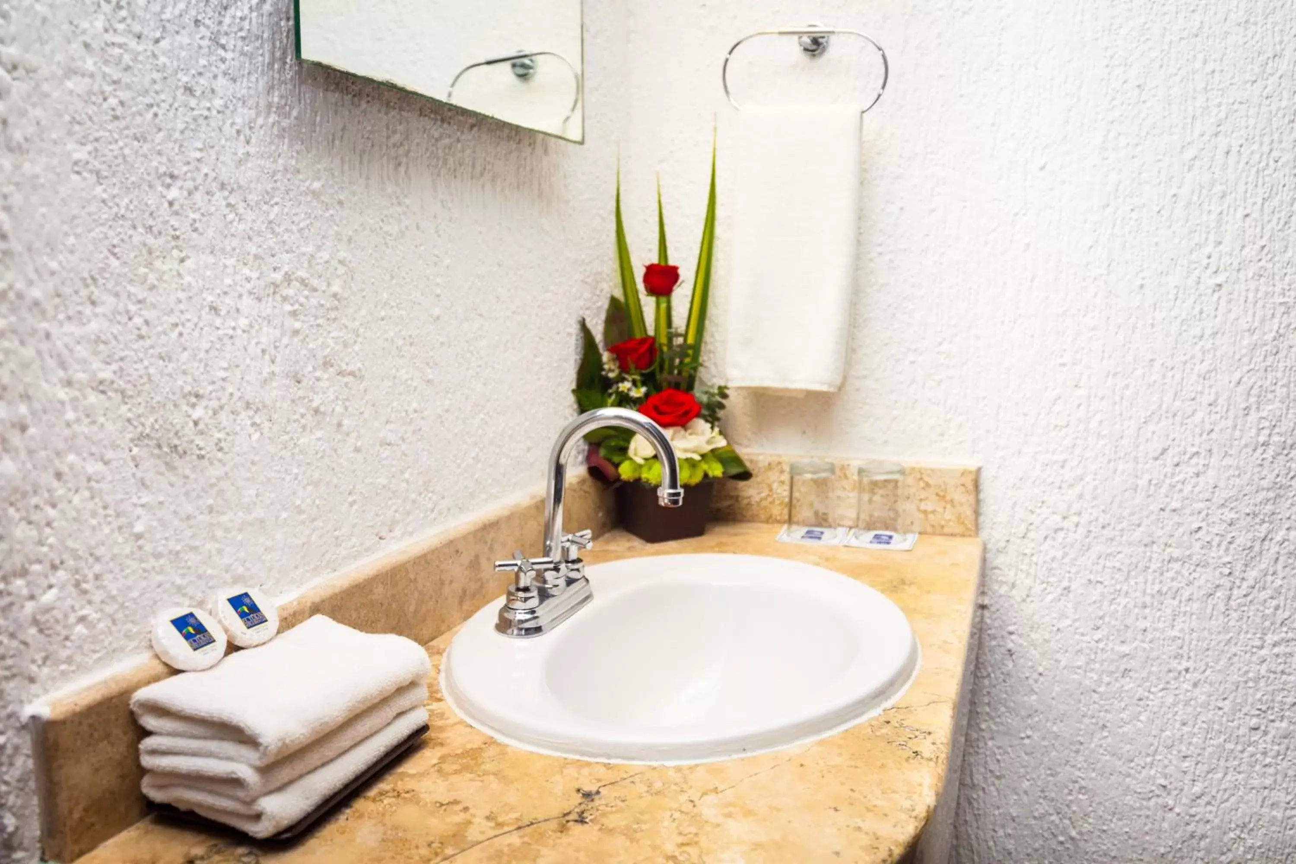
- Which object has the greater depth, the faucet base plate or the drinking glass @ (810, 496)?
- The drinking glass, it's more distant.
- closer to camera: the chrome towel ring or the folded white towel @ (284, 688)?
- The folded white towel is closest.
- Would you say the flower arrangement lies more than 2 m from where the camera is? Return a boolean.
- false
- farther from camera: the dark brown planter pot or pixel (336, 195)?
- The dark brown planter pot sits farther back.
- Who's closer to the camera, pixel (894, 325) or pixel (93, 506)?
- Going with pixel (93, 506).
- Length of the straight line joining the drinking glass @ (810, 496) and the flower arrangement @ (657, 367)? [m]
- It's about 0.24 m.
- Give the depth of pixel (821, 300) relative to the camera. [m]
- It's roughly 1.61 m from the lens.
